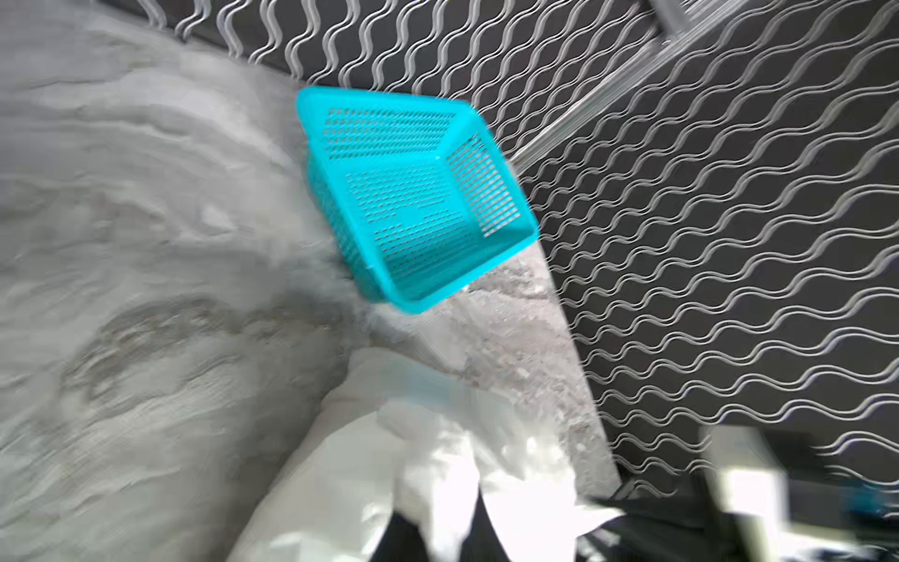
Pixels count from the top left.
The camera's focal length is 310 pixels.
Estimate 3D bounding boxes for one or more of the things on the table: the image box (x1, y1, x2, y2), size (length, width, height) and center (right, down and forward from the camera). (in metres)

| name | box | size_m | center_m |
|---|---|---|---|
| turquoise plastic basket | [296, 87, 538, 313] | [0.353, 0.262, 0.103] | [-0.038, -0.115, 0.470] |

